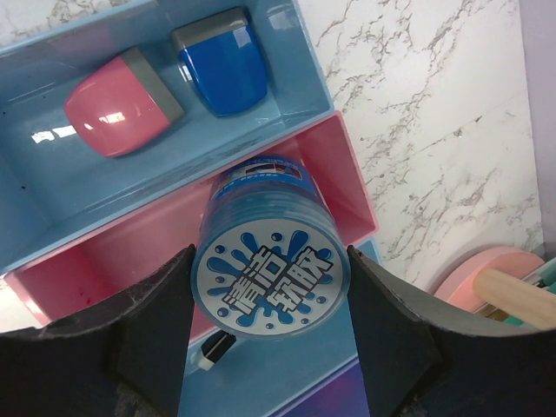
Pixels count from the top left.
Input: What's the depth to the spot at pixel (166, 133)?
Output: 20.9 centimetres
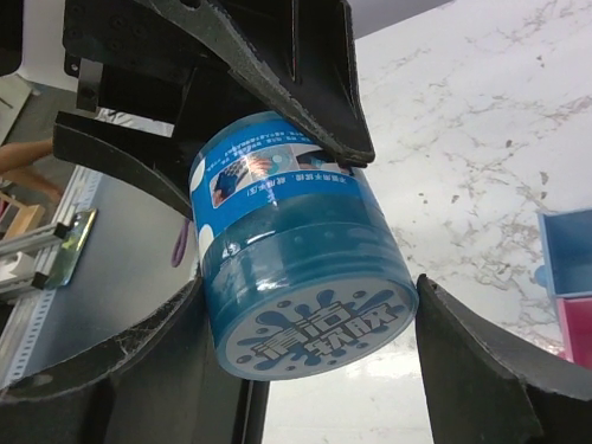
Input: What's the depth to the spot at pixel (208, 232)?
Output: 14.4 centimetres
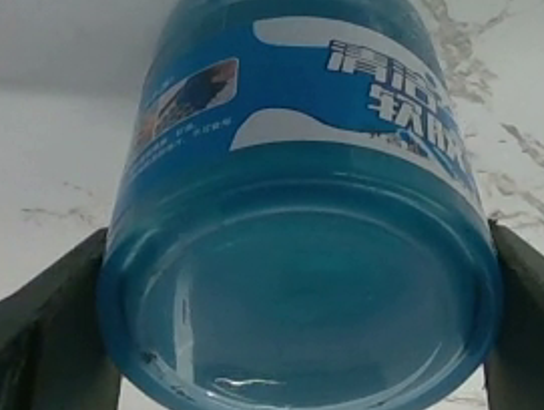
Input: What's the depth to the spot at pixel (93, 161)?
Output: 19.7 centimetres
